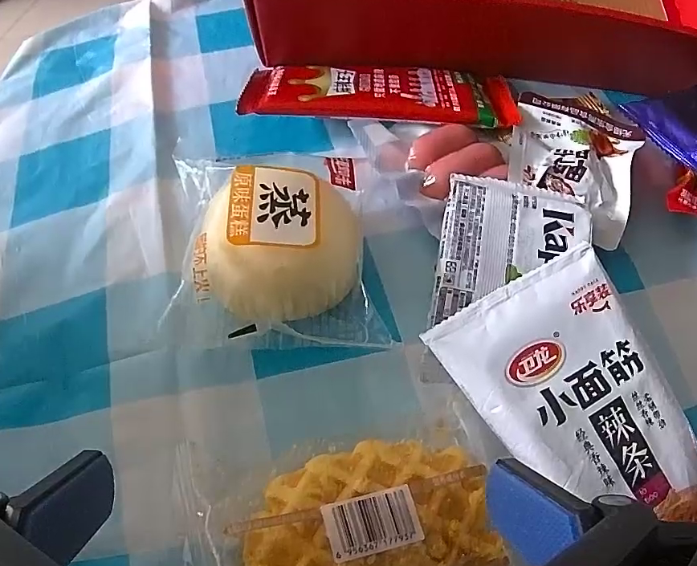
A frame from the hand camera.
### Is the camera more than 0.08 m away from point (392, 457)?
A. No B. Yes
B. Yes

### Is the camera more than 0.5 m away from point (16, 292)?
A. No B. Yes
A. No

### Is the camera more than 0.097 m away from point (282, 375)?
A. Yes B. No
A. Yes

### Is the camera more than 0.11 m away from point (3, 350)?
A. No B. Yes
B. Yes

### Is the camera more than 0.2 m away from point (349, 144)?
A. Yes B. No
A. Yes

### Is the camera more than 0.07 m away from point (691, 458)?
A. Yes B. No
A. Yes

